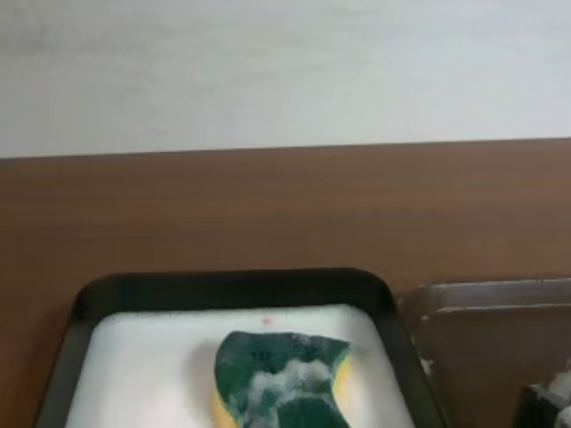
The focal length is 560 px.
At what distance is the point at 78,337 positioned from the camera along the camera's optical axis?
0.313 m

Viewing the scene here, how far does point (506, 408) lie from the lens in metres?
0.311

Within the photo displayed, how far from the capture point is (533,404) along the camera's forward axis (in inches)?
3.63

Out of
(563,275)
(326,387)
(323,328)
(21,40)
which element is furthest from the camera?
(21,40)

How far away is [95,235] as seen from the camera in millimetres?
457

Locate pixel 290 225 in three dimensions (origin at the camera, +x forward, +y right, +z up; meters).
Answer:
(0.482, 0.003, -0.010)

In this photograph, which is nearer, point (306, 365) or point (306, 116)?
point (306, 365)

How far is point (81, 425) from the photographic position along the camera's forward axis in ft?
0.884

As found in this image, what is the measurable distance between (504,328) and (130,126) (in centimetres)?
41.8

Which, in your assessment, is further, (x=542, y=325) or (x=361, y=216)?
(x=361, y=216)

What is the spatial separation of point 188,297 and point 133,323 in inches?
1.48

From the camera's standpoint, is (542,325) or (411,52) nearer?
(542,325)

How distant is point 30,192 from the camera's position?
522 mm

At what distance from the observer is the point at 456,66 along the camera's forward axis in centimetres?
61.7

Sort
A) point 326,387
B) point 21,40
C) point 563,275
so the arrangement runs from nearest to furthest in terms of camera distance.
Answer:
point 326,387 → point 563,275 → point 21,40

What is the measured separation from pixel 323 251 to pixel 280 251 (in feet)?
0.112

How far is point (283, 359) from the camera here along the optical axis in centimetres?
28.7

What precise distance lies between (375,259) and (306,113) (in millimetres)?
234

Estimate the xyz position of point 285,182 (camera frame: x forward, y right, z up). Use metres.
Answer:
(0.557, -0.001, 0.031)

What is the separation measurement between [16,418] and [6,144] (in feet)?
1.258

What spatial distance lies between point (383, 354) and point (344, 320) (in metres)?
0.036

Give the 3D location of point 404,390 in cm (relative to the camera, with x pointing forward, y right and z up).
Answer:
(29.6, 6.1, -9.2)

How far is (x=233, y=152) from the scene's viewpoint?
0.614 meters
